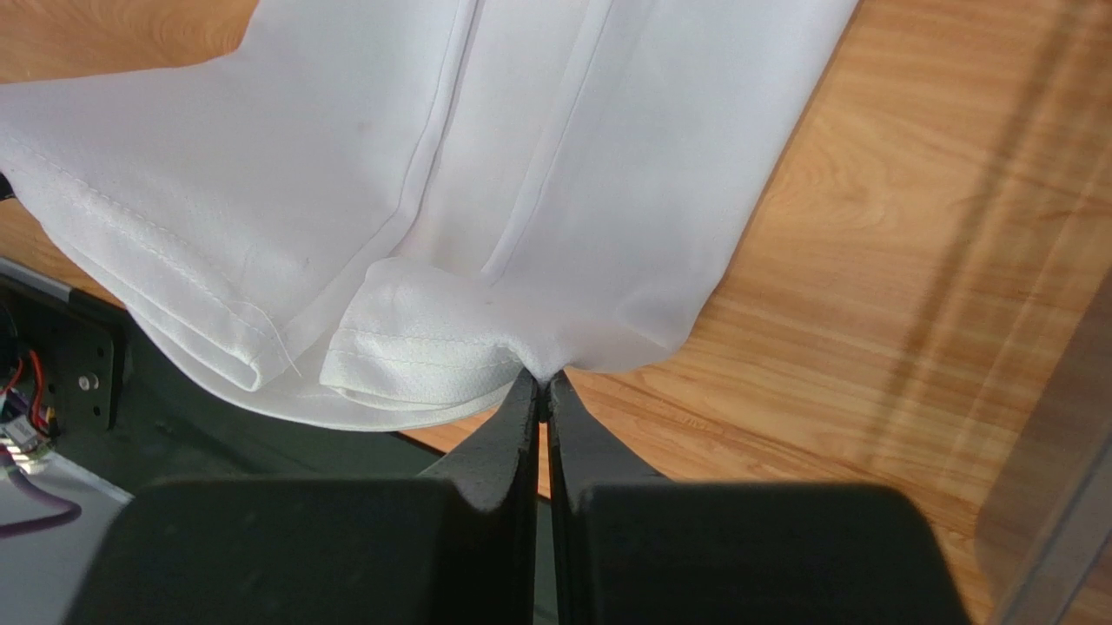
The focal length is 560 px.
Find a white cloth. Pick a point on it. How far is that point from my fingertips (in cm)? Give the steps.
Where the fingertips would meet: at (546, 375), depth ≈ 14.9 cm
White cloth: at (419, 200), depth ≈ 25.6 cm
Forward = object depth - fingertip depth = 25.6 - 14.9 = 10.7 cm
Right of the fingertips ≈ -5.9 cm
Down from the fingertips ≈ -6.7 cm
Total distance = sqrt(forward^2 + right^2 + down^2) = sqrt(10.7^2 + (-5.9)^2 + (-6.7)^2) = 13.9 cm
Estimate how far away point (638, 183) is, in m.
0.227
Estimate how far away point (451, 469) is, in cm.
8.1
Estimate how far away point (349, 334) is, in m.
0.162
